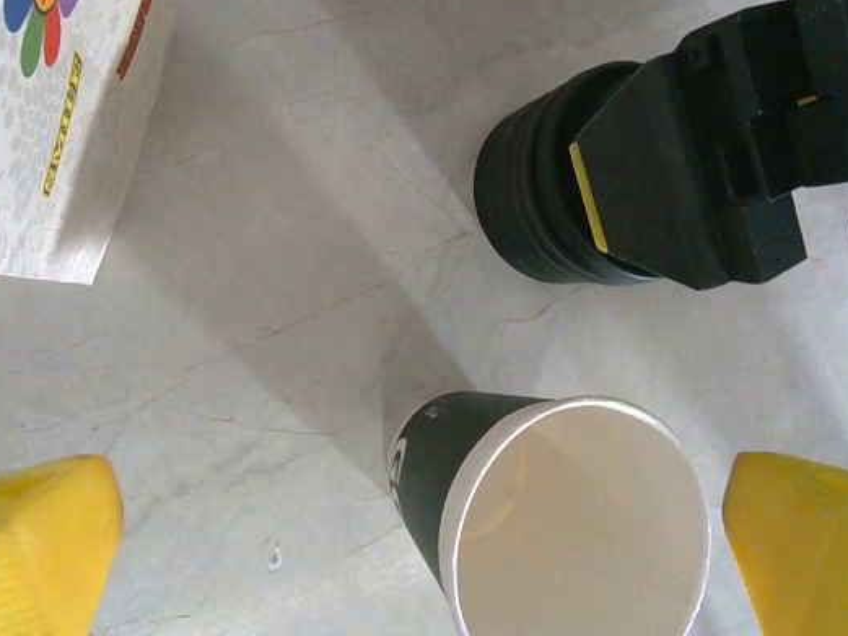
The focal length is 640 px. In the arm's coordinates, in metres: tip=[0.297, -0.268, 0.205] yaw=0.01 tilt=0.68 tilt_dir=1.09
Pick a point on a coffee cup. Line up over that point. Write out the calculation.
Coffee cup: at (572, 539)
Spot straight below the gripper: (261, 388)
Offset right in the image ≈ 0.110 m
Offset up in the image ≈ -0.057 m
Image right, in the arm's axes = (cos(yaw), sin(yaw)) = (cos(0.01), sin(0.01)) = (1.000, 0.010)
Image up, in the arm's axes = (-sin(yaw), cos(yaw)) = (-0.010, 1.000)
Move = offset right × image right + offset up × image up = 0.110 × (1.000, 0.010) + (-0.057) × (-0.010, 1.000) = (0.111, -0.056) m
Goal = tip + move = (0.297, -0.268) + (0.111, -0.056) = (0.408, -0.324) m
Length of the move = √(0.111² + (-0.056)²) = 0.124 m
Lined up to begin with (within 0.02 m)? 0.124 ≥ 0.02, so no
